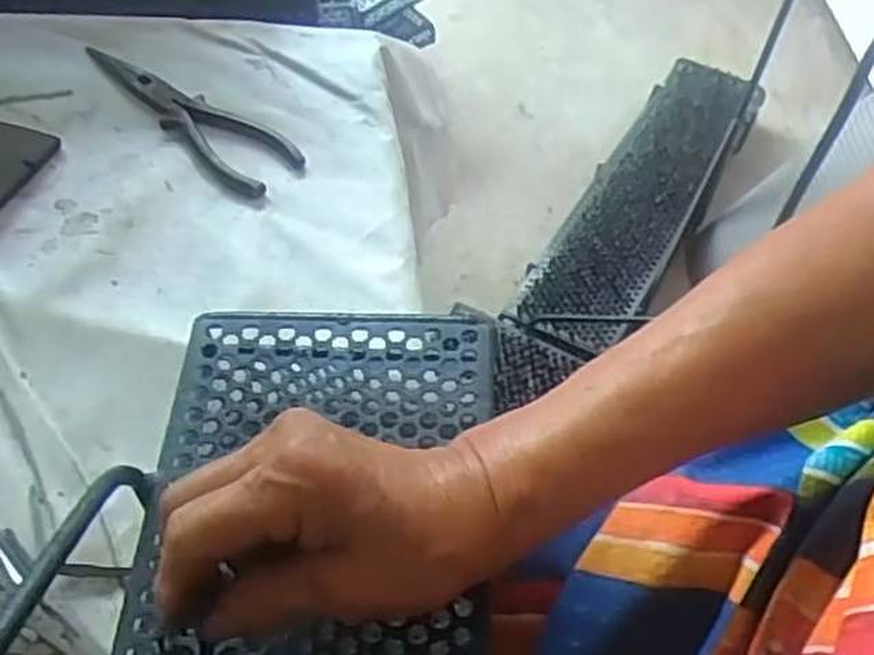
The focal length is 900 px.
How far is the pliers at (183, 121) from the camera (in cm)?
61.7
